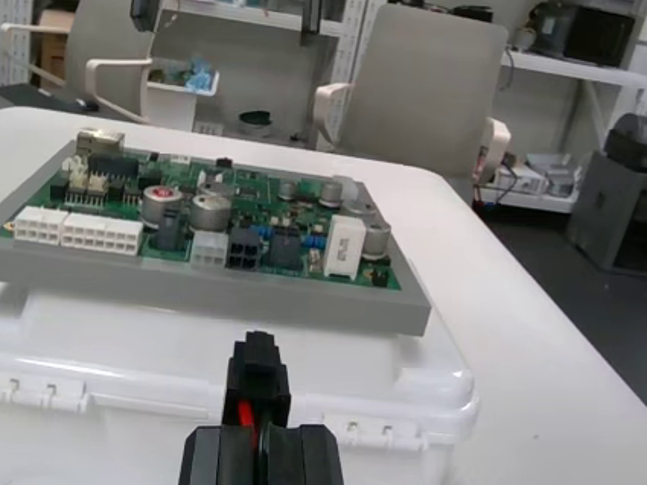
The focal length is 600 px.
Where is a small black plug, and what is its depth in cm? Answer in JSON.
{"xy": [259, 371], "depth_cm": 12.5}
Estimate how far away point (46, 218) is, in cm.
25.0
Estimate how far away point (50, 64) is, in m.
2.22
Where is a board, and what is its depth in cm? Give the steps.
Location: (207, 224)
Opposite edges: (3, 199), (408, 264)
Size in pixels = √((408 - 3)² + (264 - 199)²) = 410 px
Real size ≈ 19.5 cm
Distance = focal length × real size / size in pixels = 600 × 19.5 / 410 = 28.5 cm
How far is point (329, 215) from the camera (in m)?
0.33
